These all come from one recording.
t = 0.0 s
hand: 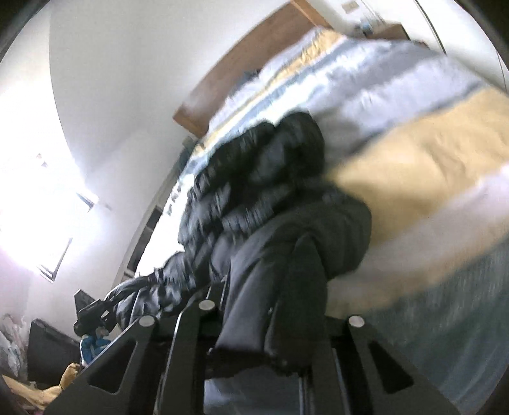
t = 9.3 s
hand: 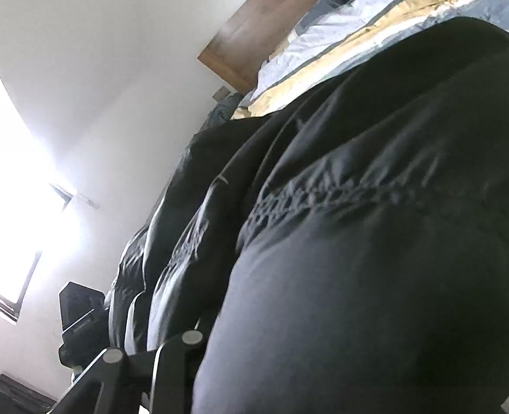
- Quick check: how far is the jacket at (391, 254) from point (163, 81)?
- 2154mm
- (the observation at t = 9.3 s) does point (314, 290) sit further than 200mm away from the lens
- no
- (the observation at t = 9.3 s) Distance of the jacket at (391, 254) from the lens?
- Approximately 65mm.
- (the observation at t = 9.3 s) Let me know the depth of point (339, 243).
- Point (339, 243) sits about 76mm away.
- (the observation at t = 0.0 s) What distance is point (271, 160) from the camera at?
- Somewhere near 358mm.
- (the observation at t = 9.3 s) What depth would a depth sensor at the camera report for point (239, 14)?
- The depth is 1332mm.
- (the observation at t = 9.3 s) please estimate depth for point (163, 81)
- 1832mm from the camera.
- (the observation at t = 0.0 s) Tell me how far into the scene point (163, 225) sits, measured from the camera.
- Around 1114mm.
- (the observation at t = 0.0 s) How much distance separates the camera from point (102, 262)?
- Roughly 1365mm.
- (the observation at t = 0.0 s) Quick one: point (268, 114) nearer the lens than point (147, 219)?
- yes
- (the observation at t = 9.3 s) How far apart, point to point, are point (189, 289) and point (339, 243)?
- It comes to 66mm.
